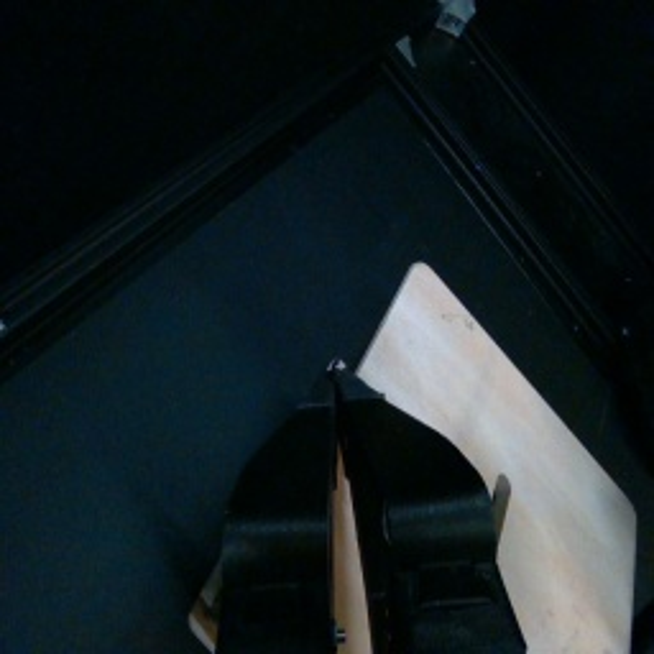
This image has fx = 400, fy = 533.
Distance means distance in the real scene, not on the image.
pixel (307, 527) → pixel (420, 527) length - 20 mm.
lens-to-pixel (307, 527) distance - 71 mm.
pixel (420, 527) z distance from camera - 72 mm.
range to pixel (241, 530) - 71 mm.
